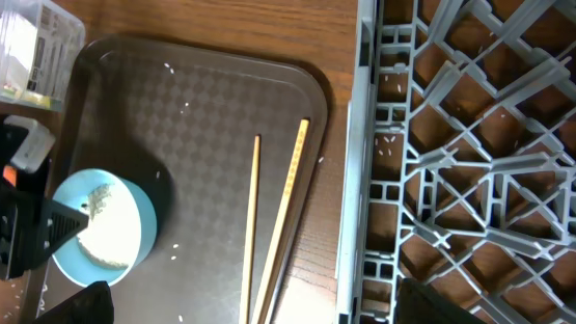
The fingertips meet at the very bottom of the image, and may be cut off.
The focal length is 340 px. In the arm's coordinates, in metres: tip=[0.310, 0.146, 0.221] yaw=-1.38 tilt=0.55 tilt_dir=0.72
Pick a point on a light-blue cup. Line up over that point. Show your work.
Light-blue cup: at (79, 269)
Going straight down, the gripper lands at: (332, 232)
Gap right in the image ≈ -0.269 m
Gap up in the image ≈ -0.046 m
Image right, in the arm's axes = (cos(yaw), sin(yaw)) = (cos(-1.38), sin(-1.38)) = (0.190, -0.982)
Image up, in the arm's axes = (-sin(yaw), cos(yaw)) = (0.982, 0.190)
Move = gap right × image right + gap up × image up = -0.269 × (0.190, -0.982) + (-0.046) × (0.982, 0.190) = (-0.096, 0.255) m
Target = tip + move = (0.310, 0.146) + (-0.096, 0.255) = (0.214, 0.401) m
Length of the move = √((-0.096)² + 0.255²) = 0.272 m
Lined up already (within 0.02 m)? 0.272 ≥ 0.02, so no
